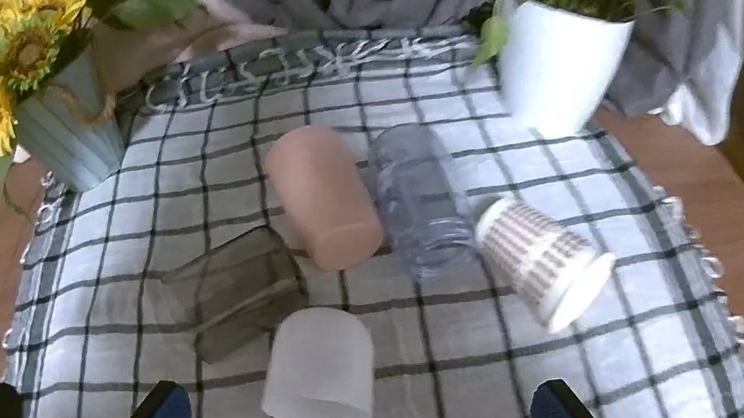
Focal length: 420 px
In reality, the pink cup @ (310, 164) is 6.1 centimeters wide.
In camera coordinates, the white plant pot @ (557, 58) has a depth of 32.0 centimeters.
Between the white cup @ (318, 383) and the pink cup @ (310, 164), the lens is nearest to the white cup.
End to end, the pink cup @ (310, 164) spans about 12.0 centimeters.
